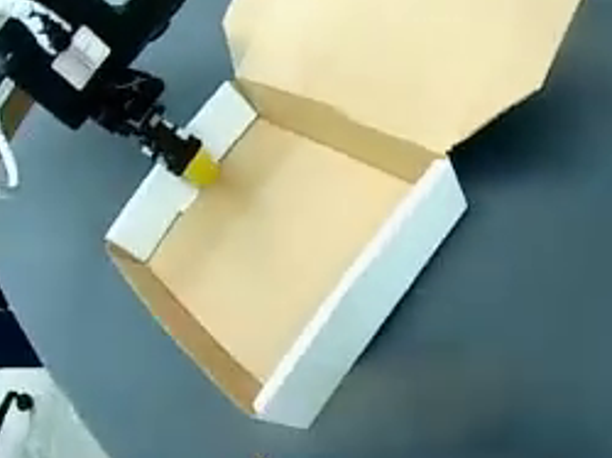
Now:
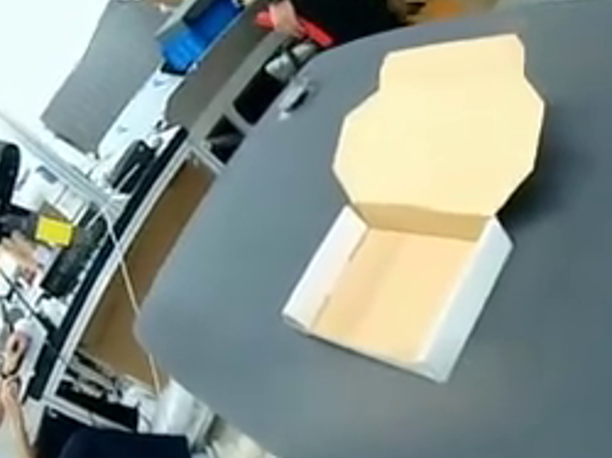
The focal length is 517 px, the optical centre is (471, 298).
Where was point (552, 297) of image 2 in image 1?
[540, 303]
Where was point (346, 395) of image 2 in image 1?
[190, 391]
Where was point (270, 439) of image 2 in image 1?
[92, 429]
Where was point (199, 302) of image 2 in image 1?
[36, 191]
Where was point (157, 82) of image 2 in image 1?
out of view
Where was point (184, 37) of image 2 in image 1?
out of view
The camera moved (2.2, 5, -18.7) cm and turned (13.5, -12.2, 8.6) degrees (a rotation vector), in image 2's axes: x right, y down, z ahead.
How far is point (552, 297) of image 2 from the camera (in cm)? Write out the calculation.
Same point in image 1: (540, 303)
Lens distortion: small
Corrected for the turn = (540, 303) rotated by (-13.5, 12.2, -8.6) degrees = (671, 411)
Shift in x = 671 - 552 = 119 px
Pixels from centre = 671 - 471 = 200 px
Depth = (focal length · move right - pixels from centre · move ahead) / shift = (517 · 2.2 - 200 · (-18.7)) / 119 = (1137.4 - (-3740)) / 119 = 4877.4 / 119 = 41.0 cm
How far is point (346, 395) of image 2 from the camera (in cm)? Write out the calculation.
Same point in image 1: (190, 391)
Lens distortion: too large to triangulate
Depth by eye ≈ 46.2 cm
